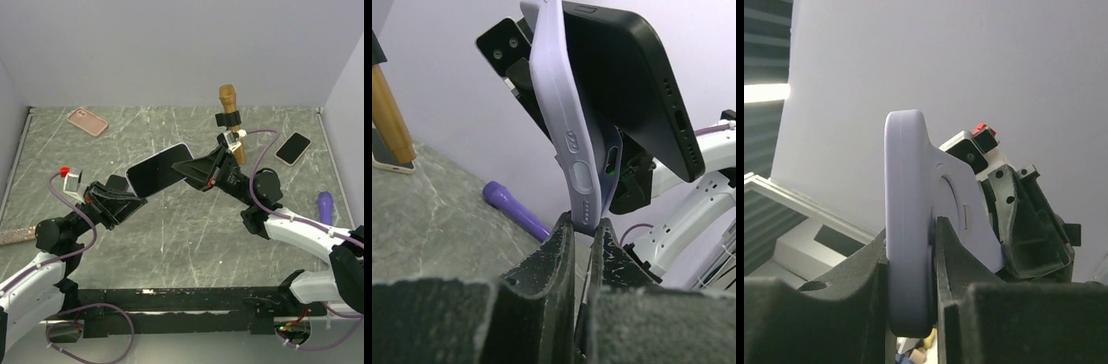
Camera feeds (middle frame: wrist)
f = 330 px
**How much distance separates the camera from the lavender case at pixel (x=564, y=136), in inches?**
4.4

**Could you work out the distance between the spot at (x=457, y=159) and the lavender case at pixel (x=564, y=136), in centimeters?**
81.0

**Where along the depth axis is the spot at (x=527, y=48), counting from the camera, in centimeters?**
31.1

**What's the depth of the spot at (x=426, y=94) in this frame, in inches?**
33.7

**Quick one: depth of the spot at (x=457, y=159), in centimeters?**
88.2

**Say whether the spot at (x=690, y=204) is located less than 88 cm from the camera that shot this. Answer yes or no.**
Yes.

